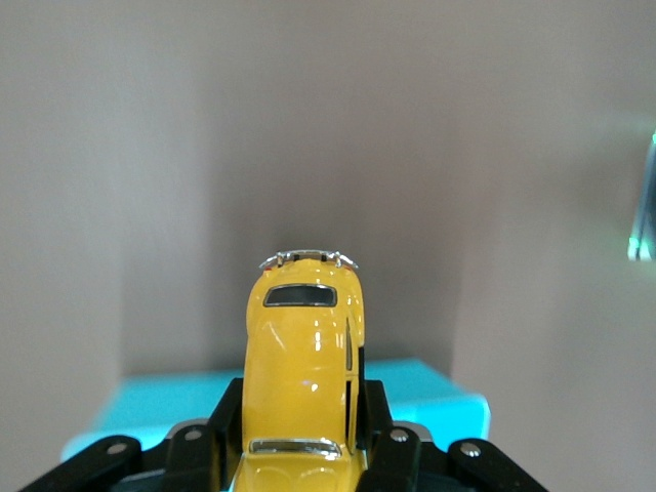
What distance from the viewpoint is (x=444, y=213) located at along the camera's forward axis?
40.4cm

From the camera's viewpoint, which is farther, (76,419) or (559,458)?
(559,458)

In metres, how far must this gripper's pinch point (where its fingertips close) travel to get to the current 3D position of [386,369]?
0.248

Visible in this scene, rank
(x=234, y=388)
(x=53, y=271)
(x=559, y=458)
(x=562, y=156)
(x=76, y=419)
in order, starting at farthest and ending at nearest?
1. (x=559, y=458)
2. (x=562, y=156)
3. (x=76, y=419)
4. (x=53, y=271)
5. (x=234, y=388)

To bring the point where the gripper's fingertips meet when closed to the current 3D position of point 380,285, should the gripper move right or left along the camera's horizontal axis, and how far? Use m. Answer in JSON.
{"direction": "right", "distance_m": 0.060}

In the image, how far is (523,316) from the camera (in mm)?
460

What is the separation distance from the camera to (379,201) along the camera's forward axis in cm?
38.1

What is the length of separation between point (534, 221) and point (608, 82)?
6.92 inches

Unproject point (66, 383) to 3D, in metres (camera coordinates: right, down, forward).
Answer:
(-0.219, 0.110, 0.325)

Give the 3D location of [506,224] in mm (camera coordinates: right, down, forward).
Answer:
(191, -28, 430)

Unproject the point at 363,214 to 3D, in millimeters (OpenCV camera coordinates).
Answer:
(31, -34, 378)

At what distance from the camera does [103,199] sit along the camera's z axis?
310 mm

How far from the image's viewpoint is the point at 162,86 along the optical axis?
309mm

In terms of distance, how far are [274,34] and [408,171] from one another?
0.556ft

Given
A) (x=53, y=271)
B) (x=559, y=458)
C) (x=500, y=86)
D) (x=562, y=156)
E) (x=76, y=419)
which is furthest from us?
(x=559, y=458)

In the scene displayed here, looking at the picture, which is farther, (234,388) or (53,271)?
(53,271)

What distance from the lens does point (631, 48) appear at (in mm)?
440

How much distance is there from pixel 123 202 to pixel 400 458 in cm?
29.5

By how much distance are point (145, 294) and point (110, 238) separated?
54 mm

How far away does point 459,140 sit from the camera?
39.6 cm

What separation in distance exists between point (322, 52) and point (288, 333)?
288mm

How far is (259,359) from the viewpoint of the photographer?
0.132m

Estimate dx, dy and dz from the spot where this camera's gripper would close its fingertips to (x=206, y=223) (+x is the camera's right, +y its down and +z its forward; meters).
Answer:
(-0.095, -0.085, 0.173)

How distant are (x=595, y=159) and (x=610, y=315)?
0.201m

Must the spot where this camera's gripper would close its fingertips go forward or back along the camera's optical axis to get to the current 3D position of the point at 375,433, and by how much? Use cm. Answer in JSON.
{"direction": "back", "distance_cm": 4.3}

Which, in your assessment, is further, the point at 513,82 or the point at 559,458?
the point at 559,458

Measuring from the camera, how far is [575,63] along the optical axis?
0.422m
